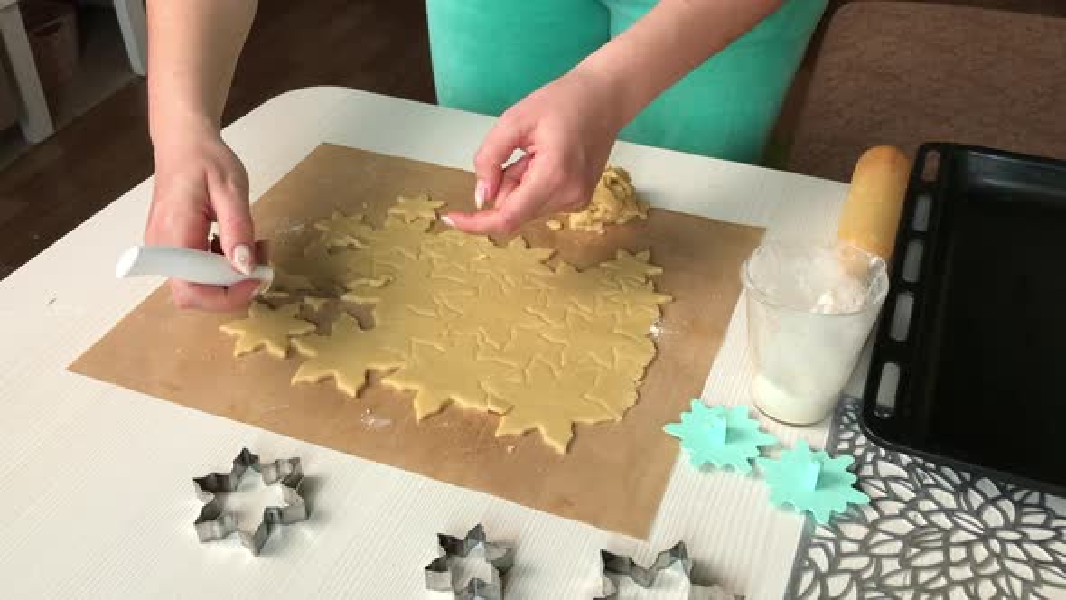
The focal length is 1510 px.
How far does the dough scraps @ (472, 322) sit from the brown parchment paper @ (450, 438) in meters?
0.111 m

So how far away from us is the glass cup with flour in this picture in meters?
0.916 m

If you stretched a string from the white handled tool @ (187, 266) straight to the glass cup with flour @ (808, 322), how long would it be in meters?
0.399 m

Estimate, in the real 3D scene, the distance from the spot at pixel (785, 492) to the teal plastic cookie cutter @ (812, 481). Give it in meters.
0.018 m

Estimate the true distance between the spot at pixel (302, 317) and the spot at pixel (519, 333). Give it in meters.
0.155 m

